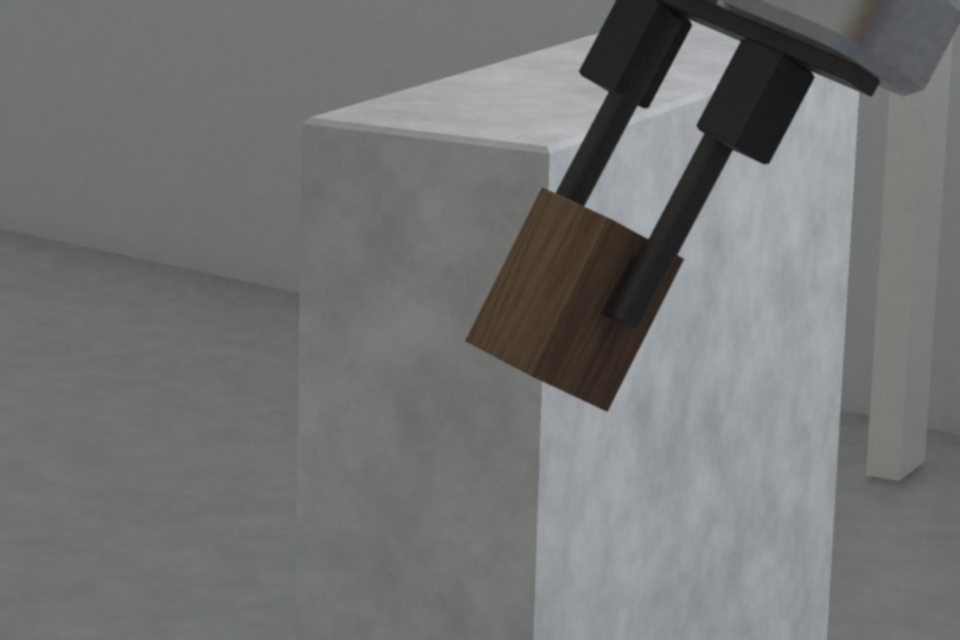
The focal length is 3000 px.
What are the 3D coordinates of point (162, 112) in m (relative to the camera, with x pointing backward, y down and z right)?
(-5.342, -0.370, -0.566)

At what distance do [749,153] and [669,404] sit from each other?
4.046 feet

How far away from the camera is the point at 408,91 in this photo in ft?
7.031

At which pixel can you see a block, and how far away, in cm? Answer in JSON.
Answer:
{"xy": [565, 301], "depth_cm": 97.2}

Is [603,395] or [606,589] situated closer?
[603,395]

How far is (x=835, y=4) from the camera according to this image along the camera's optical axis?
0.929 m

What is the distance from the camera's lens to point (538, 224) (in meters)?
0.991

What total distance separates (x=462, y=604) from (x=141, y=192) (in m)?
3.436

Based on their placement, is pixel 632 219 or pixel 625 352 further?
pixel 632 219

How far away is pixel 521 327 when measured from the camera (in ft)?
3.219

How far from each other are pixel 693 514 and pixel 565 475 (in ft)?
0.822

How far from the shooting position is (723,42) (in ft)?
7.896

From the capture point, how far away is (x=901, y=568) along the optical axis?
3.860m

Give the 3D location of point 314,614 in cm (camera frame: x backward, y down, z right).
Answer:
(-211.0, 20.7, -11.7)

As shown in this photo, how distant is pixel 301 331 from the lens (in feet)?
6.779

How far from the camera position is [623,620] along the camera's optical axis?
7.125ft

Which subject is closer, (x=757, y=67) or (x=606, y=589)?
(x=757, y=67)

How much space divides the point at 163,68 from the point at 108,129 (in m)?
0.186
